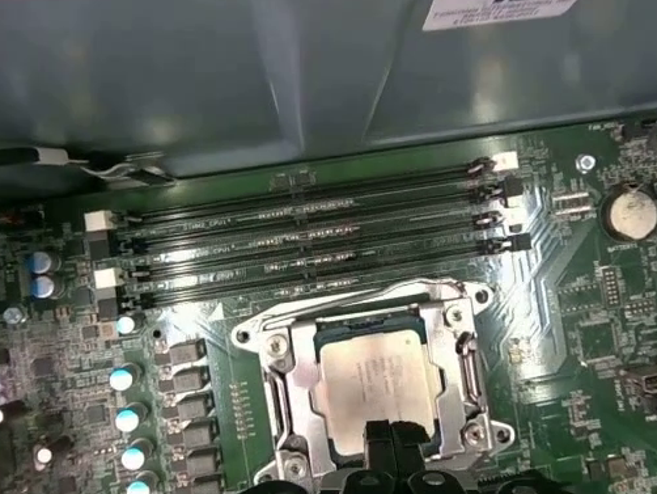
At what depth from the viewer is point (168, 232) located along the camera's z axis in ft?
0.66

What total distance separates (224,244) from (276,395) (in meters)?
0.06

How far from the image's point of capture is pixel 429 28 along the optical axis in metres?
0.10

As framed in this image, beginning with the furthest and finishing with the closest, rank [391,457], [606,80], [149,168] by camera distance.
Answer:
[149,168], [606,80], [391,457]

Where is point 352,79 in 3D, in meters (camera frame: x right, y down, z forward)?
(0.006, -0.041, 0.126)

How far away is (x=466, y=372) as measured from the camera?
197 millimetres

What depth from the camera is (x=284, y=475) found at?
19.6 cm

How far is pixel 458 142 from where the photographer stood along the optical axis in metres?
0.20

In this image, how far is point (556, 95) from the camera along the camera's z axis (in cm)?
16.4

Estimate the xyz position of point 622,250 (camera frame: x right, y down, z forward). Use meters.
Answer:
(0.121, 0.002, 0.206)

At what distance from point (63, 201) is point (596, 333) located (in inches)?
8.50

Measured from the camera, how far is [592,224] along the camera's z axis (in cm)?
20.6

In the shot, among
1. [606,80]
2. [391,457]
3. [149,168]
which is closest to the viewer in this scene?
[391,457]

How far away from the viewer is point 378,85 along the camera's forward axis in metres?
0.14

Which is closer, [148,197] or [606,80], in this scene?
[606,80]

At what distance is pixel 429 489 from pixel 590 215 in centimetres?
14.5

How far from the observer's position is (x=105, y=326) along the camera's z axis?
0.649 ft

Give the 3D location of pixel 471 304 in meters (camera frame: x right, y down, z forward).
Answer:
(0.056, 0.022, 0.200)

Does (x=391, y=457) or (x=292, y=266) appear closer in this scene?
(x=391, y=457)

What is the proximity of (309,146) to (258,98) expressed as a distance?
54 millimetres

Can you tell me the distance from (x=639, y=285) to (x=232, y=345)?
16.6 cm

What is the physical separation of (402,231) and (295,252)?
0.139ft
